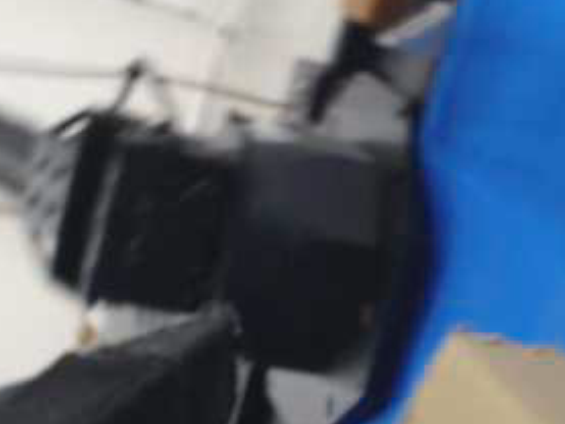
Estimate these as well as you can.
Prompt: What depth does the camera see the surface at x=470, y=337 at?
Response: about 338 mm

Prompt: Verify: the surface at x=500, y=119 has smaller depth from the camera than the surface at x=510, y=398. Reply YES or NO.
Response: NO

Prompt: What's the range from the camera to the surface at x=488, y=78?
Response: about 605 mm

Prompt: From this vantage point, how far off is the surface at x=498, y=129?
Response: about 585 mm

Prompt: For this image, determine the depth of the surface at x=390, y=286.
Response: about 631 mm

Prompt: How far away does the surface at x=68, y=215 sit from the point where this was shot?
Response: about 662 mm

